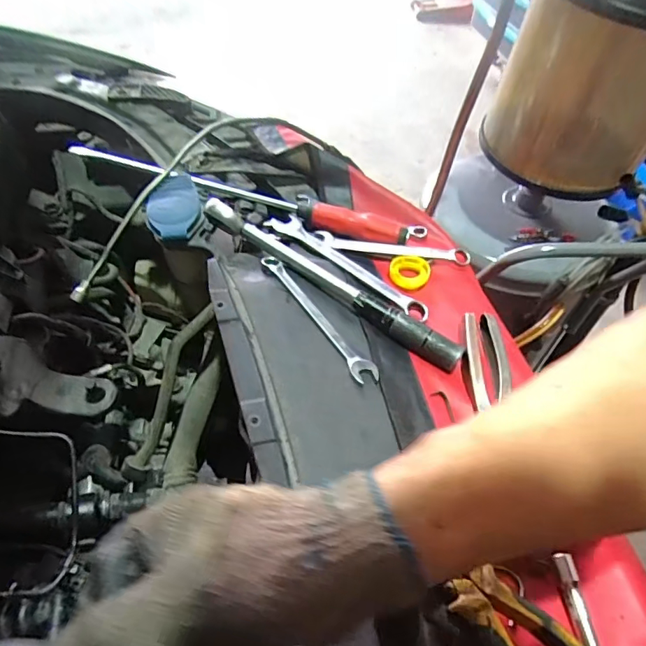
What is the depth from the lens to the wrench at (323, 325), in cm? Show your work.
Edges: (261, 258), (375, 383)
Real size across the view ≈ 15.7 cm
Size in the image = √((375 − 261)² + (383 − 258)²) = 169 px
Focal length ≈ 480 px
Depth = focal length × real size ÷ size in the image = 480 × 15.7 ÷ 169 = 44.6 cm
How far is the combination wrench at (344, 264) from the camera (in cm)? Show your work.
Edges: (270, 219), (428, 316)
Real size across the view ≈ 19.7 cm
Size in the image = √((428 − 270)² + (316 − 219)²) = 185 px
Depth = focal length × real size ÷ size in the image = 480 × 19.7 ÷ 185 = 51.1 cm
